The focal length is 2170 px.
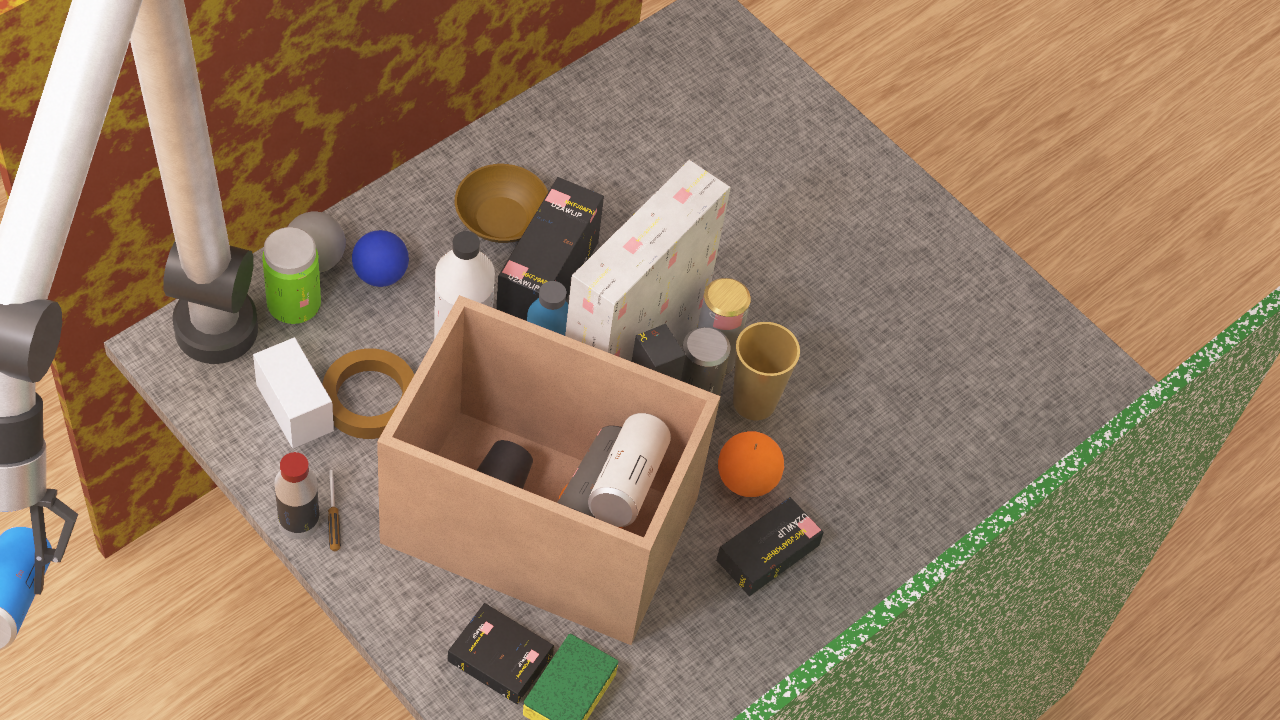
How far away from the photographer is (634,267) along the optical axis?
2290mm

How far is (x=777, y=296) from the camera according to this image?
8.581 feet

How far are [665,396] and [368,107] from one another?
0.72 meters

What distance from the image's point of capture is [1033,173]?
145.53 inches

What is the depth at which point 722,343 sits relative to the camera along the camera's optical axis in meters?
2.41

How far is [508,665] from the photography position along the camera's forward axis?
2292 mm

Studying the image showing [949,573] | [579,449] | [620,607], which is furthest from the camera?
[579,449]

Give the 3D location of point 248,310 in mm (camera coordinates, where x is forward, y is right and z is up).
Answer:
(2495, -451, 57)

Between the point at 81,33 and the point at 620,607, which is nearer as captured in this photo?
the point at 81,33

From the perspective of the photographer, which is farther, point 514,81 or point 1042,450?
point 514,81

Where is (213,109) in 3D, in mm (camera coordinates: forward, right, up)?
(2562, -504, 296)

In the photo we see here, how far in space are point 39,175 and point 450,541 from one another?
66.2cm

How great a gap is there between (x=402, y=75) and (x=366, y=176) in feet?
0.58

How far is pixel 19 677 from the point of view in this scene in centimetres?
303.9

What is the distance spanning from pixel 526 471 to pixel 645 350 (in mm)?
199

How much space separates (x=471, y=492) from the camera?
2.21m

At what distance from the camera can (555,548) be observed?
2238 millimetres
